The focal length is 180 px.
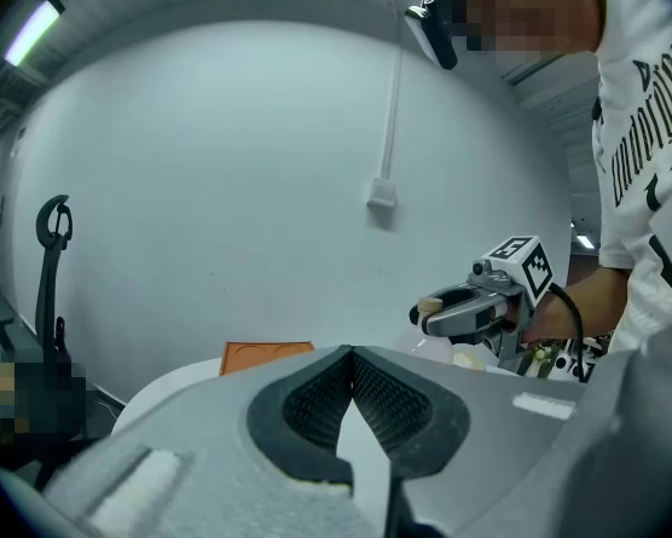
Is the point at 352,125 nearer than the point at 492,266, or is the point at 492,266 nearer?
the point at 492,266

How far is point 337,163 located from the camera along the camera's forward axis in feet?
1.837

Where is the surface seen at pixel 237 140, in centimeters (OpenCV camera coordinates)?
(-34.2, -43.2, 50.2)

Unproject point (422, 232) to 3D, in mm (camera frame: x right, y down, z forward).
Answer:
(327, -137, 639)

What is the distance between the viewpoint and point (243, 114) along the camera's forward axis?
488mm

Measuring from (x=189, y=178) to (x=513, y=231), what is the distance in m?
1.503

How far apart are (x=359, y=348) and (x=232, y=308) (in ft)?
1.978

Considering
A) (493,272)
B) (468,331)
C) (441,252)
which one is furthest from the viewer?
(441,252)

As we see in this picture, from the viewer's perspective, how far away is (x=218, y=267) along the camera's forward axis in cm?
55.1

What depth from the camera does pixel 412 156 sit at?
1.943ft

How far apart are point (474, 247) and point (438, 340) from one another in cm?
72.4

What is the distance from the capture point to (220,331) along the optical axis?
0.577 m

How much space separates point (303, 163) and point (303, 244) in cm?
27.0

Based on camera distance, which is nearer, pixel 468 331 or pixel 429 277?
pixel 468 331

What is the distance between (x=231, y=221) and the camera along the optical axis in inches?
21.23

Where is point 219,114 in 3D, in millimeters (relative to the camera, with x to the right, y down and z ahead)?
(-433, -553, 474)

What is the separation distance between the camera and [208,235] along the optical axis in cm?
53.3

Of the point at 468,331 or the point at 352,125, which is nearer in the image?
the point at 468,331

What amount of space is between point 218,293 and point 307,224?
1.252 ft

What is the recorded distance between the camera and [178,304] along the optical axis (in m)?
0.544

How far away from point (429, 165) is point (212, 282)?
912mm

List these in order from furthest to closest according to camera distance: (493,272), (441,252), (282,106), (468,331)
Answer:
(441,252), (282,106), (493,272), (468,331)

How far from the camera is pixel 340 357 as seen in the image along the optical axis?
0.094 meters
